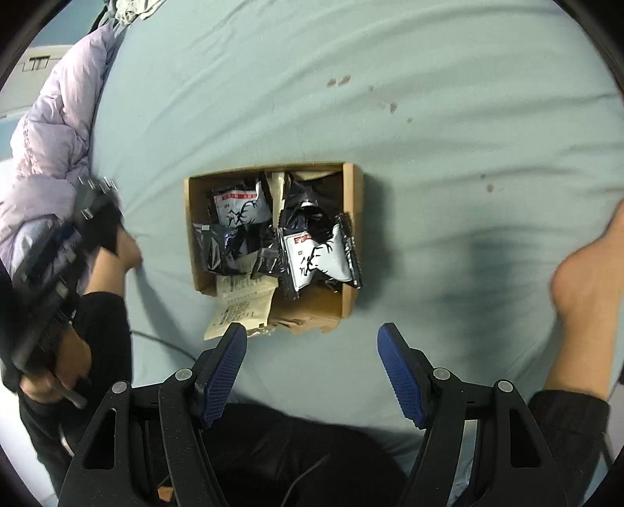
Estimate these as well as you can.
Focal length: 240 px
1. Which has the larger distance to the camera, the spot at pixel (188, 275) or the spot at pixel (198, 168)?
the spot at pixel (188, 275)
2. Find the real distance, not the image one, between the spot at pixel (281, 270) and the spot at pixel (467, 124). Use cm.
19.8cm
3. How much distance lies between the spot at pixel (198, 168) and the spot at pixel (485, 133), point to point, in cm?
31.0cm
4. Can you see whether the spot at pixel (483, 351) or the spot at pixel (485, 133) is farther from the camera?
the spot at pixel (483, 351)
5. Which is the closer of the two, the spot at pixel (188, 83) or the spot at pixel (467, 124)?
the spot at pixel (467, 124)
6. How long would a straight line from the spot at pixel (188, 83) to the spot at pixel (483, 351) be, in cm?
48.9cm
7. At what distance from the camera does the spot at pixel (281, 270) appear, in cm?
18.7cm
